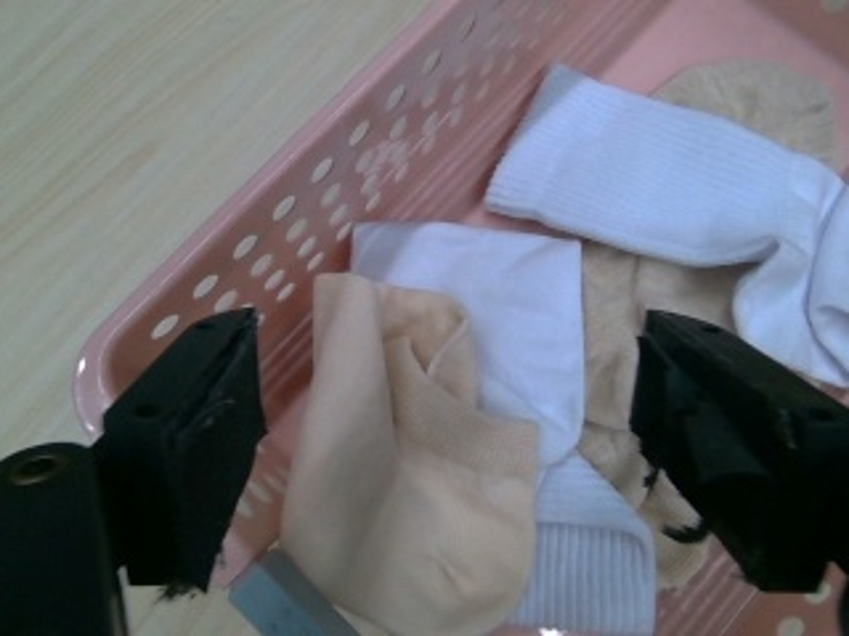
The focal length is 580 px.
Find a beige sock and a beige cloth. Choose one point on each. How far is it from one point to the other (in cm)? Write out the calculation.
Beige sock: at (407, 523), depth ≈ 16.6 cm
Beige cloth: at (760, 94), depth ≈ 23.0 cm
Offset across the image ≈ 20.7 cm
Depth offset = 23.0 - 16.6 = 6.4 cm
Total distance = sqrt(offset across the image^2 + depth offset^2) = sqrt(20.7^2 + 6.4^2) = 21.7 cm
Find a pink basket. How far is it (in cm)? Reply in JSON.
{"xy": [391, 157], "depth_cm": 19.5}
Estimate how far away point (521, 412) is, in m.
0.184
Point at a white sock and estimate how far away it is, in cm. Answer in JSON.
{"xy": [638, 173], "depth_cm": 21.4}
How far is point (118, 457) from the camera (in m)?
0.068
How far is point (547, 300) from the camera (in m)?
0.197
